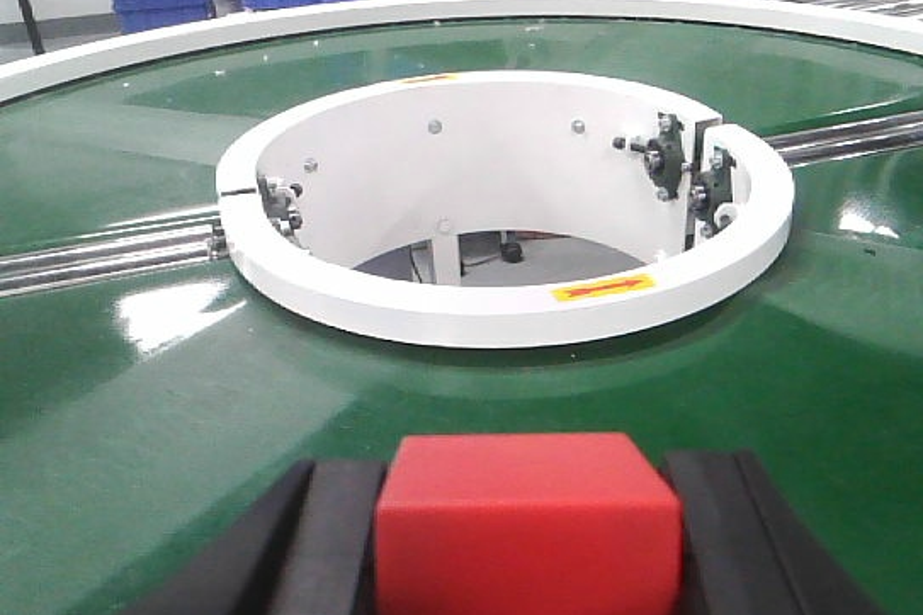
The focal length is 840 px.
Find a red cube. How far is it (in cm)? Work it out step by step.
Position in the image: (529, 576)
Opposite edges: (376, 589), (680, 589)
Apparent span = 680 - 376 = 304 px
Physical span ≈ 3.6 cm
Distance = focal length · physical span / apparent span = 840 · 3.6 / 304 = 9.9 cm
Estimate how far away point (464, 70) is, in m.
1.342
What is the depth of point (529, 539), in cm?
9.8
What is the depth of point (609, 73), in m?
1.297
